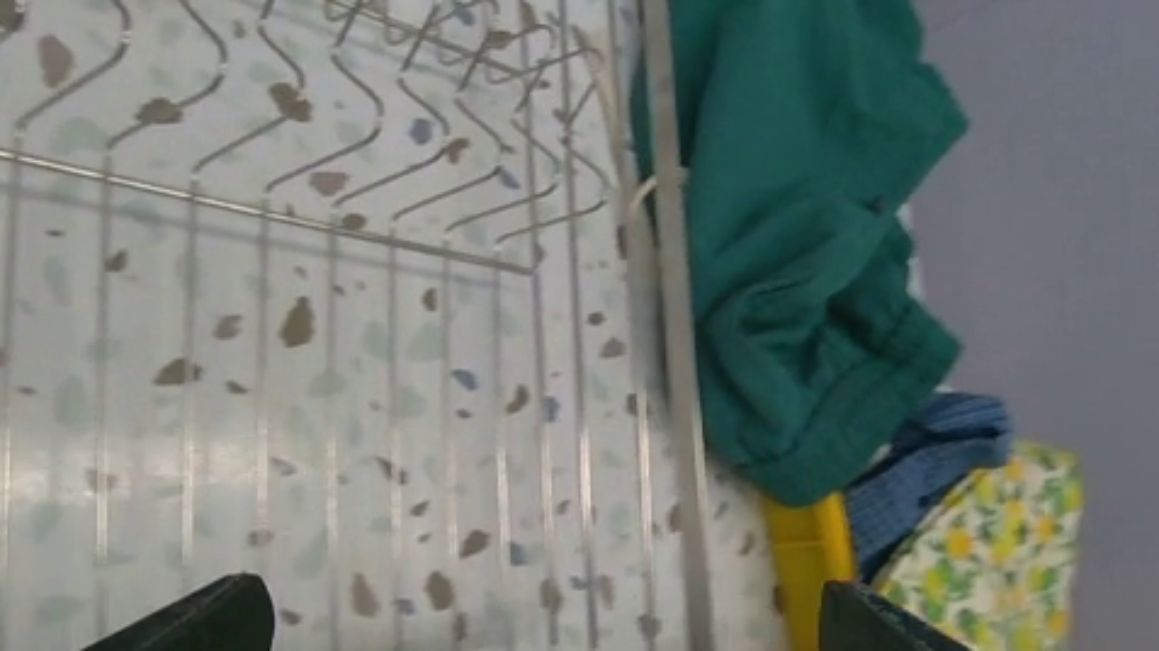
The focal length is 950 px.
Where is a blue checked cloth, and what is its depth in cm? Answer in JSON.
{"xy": [953, 438], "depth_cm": 59.9}
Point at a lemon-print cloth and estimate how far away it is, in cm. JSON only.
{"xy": [985, 572], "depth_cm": 65.2}
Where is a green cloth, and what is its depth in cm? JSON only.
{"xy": [817, 122], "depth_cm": 64.6}
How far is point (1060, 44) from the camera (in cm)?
80.9
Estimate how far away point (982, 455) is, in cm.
60.1
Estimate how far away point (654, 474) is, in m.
0.569
